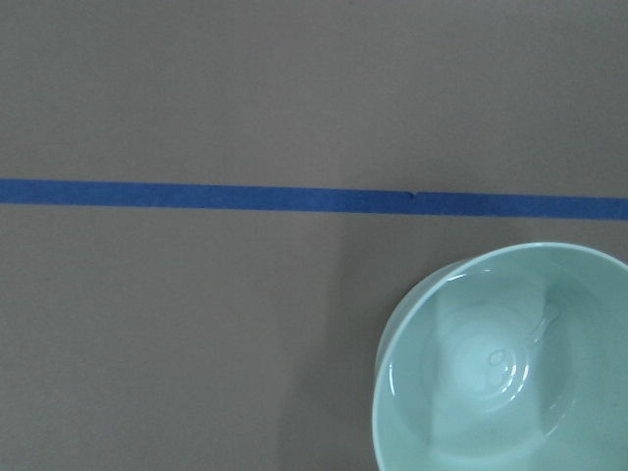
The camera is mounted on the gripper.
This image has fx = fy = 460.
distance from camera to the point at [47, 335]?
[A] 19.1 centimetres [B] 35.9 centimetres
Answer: A
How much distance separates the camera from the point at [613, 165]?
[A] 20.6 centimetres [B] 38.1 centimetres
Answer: A
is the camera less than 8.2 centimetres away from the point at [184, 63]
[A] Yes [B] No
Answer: B
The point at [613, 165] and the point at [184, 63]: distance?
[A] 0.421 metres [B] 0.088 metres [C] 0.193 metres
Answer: C
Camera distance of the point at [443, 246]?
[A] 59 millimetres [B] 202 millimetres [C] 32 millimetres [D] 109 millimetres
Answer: B
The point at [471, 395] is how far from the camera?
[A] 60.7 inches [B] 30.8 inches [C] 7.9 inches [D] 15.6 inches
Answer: C
